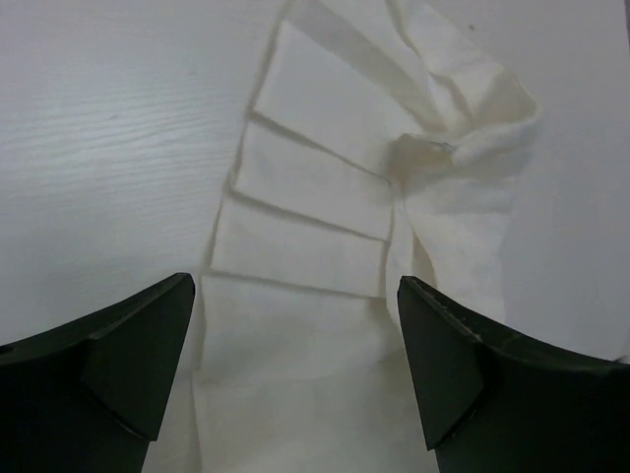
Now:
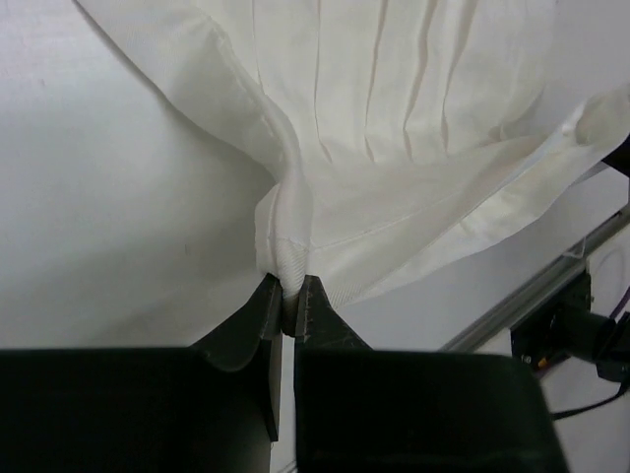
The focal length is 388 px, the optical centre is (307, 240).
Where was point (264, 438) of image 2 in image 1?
on the gripper
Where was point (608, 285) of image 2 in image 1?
out of view
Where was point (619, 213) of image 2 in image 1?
out of view
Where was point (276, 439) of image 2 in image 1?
on the gripper
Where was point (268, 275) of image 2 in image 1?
on the gripper
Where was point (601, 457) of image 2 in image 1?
out of view
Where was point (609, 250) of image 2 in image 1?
out of view
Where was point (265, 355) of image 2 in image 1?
on the gripper
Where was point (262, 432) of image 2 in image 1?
on the gripper
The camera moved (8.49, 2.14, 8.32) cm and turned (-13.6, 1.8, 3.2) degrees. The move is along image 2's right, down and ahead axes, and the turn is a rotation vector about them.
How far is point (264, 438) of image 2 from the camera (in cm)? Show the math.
Same point in image 1: it moves with the camera, so can't triangulate
Depth by eye ≈ 8.1 cm
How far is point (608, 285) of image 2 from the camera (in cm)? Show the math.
Same point in image 1: out of view, so can't triangulate
Depth by eye ≈ 60.5 cm
